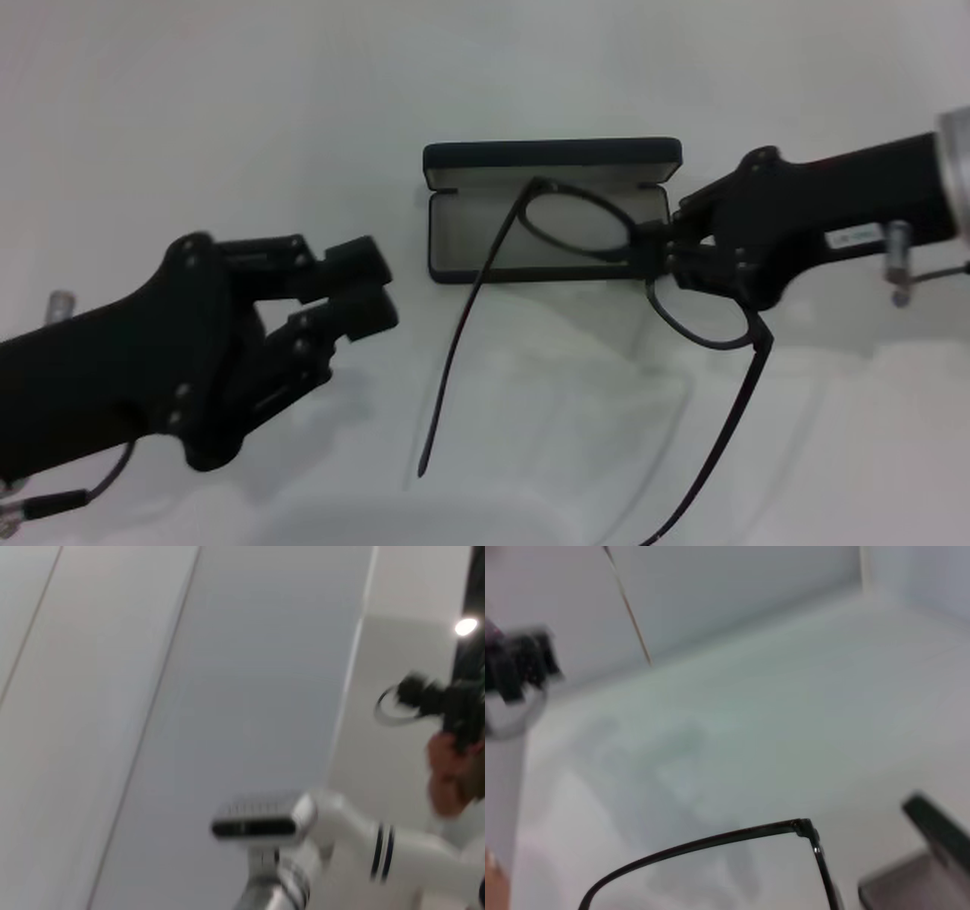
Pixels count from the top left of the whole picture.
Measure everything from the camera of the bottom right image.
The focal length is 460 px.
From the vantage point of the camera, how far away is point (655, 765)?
1.676 ft

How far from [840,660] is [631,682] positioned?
306 millimetres

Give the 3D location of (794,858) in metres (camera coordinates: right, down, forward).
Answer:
(0.051, 0.105, 0.376)

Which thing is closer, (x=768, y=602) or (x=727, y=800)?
(x=727, y=800)

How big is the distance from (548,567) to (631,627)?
139 mm

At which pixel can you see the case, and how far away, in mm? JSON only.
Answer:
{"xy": [932, 830], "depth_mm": 283}

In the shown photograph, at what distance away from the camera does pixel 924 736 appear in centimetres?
46.1

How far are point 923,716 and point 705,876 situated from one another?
282 mm

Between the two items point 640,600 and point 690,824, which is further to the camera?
point 640,600

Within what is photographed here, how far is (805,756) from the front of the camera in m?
0.47

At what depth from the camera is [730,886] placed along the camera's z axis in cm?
36.5

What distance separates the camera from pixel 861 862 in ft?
1.18

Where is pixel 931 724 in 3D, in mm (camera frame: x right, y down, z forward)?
(204, -5, 474)

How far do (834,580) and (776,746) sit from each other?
391 mm

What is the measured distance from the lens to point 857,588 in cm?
77.6

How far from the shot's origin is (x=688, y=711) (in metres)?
0.59

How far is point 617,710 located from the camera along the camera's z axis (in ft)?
2.08
